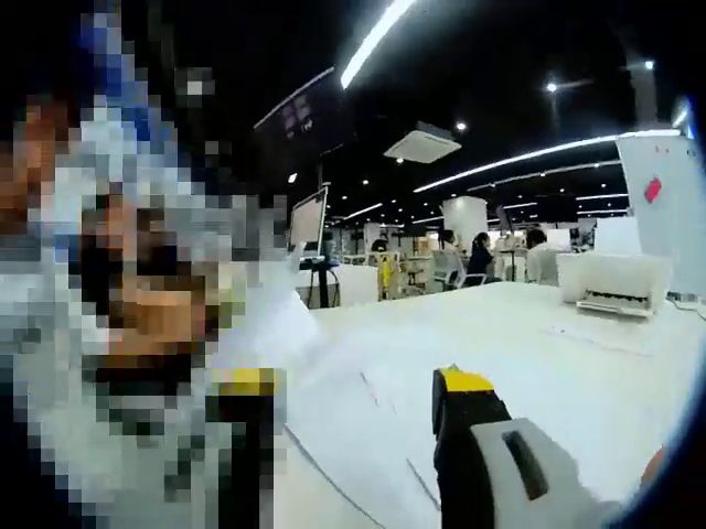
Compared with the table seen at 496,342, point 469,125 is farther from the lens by 2.38 m.
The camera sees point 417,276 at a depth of 4.76 m.
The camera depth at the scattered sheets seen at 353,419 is 0.18 m.
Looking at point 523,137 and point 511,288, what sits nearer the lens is point 511,288.
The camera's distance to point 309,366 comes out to 0.30 m.
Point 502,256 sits 3.23 m from the camera.
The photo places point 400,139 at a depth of 2.97 m.
